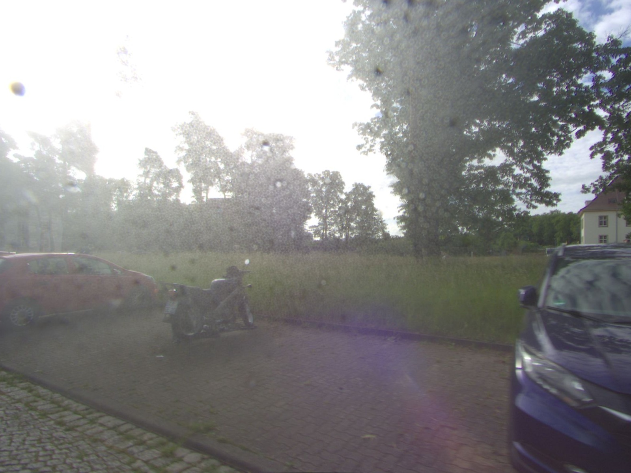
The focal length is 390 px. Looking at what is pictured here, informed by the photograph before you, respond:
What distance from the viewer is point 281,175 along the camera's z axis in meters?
62.9

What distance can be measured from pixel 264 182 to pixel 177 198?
74.3 ft

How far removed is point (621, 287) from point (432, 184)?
55.1ft

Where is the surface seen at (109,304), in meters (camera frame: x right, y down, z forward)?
(-4.84, 1.53, 8.98)

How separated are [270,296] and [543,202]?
24.2 meters

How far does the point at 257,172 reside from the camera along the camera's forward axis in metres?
56.2

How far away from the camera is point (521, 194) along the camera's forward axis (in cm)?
2693

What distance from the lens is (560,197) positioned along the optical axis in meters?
25.1

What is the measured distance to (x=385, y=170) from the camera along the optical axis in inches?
1167

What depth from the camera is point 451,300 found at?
7463 millimetres

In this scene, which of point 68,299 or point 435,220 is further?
point 435,220

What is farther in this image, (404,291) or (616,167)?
(616,167)

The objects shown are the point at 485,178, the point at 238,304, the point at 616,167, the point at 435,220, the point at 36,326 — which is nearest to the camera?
the point at 238,304

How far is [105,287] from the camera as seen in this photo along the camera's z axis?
8.89 m

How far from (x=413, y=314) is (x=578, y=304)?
345 centimetres

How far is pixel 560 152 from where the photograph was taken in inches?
1045

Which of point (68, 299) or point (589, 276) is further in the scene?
point (68, 299)

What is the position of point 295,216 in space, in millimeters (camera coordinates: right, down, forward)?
(-3019, -2840, 59284)

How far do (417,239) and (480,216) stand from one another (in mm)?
7531

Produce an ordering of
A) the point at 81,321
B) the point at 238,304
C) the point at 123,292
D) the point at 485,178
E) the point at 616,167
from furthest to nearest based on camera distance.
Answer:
the point at 616,167 → the point at 485,178 → the point at 123,292 → the point at 81,321 → the point at 238,304

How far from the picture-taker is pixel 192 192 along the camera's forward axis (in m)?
59.7

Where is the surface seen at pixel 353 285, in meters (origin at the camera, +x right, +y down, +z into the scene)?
(0.87, 1.06, 8.77)

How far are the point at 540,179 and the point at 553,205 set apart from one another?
1945 millimetres
